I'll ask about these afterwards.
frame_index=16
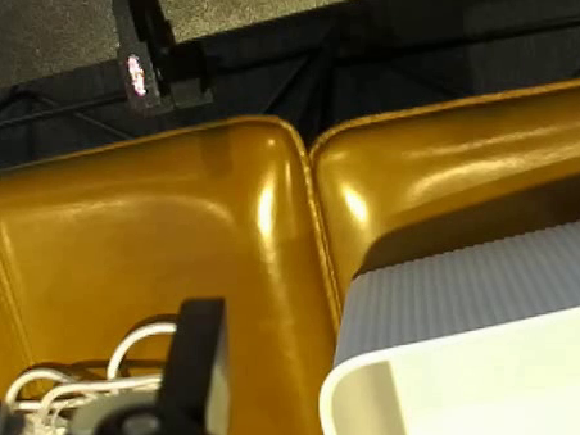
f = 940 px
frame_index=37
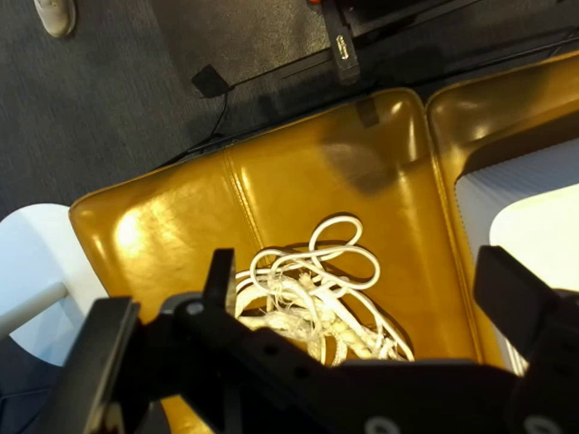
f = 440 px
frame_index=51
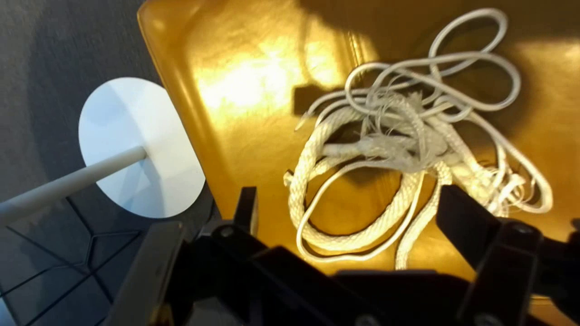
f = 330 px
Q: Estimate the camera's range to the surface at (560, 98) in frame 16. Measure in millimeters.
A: I'd estimate 570 mm.
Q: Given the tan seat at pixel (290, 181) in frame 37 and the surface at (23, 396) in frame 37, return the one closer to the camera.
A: The tan seat at pixel (290, 181) in frame 37 is closer.
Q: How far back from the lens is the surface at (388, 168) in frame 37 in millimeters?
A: Its depth is about 482 mm.
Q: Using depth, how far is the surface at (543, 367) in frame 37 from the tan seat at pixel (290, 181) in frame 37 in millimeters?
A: Roughly 430 mm.
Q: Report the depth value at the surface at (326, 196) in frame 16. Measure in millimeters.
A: Around 579 mm.
